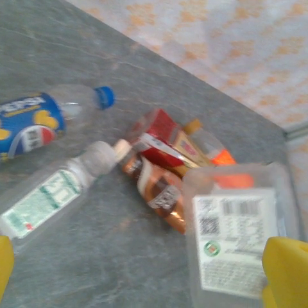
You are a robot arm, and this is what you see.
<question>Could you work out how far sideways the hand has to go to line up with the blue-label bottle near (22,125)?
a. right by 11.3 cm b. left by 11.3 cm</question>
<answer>b</answer>
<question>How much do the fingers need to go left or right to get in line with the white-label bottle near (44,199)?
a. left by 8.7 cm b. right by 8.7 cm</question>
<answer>a</answer>
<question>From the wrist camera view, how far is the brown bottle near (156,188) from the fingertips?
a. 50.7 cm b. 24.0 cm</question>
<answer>b</answer>
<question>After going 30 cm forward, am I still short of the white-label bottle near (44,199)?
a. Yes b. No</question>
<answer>b</answer>
